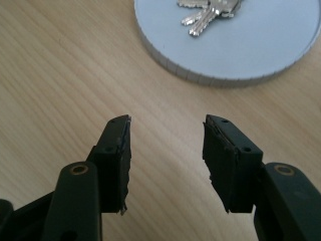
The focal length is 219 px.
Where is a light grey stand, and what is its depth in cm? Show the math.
Pixel: (258, 55)
Edge pixels: (144, 43), (314, 43)
Span in the image = 314 - 144 = 170 px
Actual span ≈ 14.4 cm
Distance from the camera = focal length · actual span / span in the image = 219 · 14.4 / 170 = 18.6 cm
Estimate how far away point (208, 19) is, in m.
0.192
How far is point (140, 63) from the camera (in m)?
0.198
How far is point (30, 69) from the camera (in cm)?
20.2
